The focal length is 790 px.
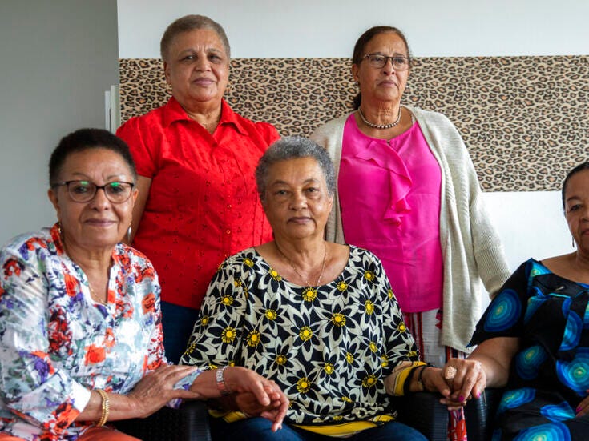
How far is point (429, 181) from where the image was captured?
9.58ft

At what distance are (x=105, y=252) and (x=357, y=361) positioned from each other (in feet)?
2.54

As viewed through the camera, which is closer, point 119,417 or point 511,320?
point 119,417

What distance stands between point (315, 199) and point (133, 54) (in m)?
1.73

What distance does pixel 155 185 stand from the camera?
271 centimetres

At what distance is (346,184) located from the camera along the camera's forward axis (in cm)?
293

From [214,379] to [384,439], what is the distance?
19.0 inches

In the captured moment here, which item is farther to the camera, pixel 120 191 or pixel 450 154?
pixel 450 154

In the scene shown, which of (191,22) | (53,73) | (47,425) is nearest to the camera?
(47,425)

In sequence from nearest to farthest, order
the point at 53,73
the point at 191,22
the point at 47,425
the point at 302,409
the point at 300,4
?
1. the point at 47,425
2. the point at 302,409
3. the point at 191,22
4. the point at 300,4
5. the point at 53,73

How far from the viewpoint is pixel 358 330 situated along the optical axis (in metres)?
2.31

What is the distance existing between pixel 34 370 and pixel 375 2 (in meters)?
2.73

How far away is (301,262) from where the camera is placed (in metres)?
2.42

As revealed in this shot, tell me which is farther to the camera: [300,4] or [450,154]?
[300,4]

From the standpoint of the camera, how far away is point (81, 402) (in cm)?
192

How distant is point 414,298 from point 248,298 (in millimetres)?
795

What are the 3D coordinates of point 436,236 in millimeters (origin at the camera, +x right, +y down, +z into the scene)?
(527, 60, 2920)

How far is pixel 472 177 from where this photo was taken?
3.01m

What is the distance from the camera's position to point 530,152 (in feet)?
12.7

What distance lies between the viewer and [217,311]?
2.30 m

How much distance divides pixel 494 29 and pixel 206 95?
184 cm

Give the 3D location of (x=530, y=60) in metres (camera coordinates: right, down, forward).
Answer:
(1.19, -0.80, 3.92)

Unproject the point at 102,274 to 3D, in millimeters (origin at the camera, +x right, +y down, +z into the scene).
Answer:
(-510, 143, 2135)
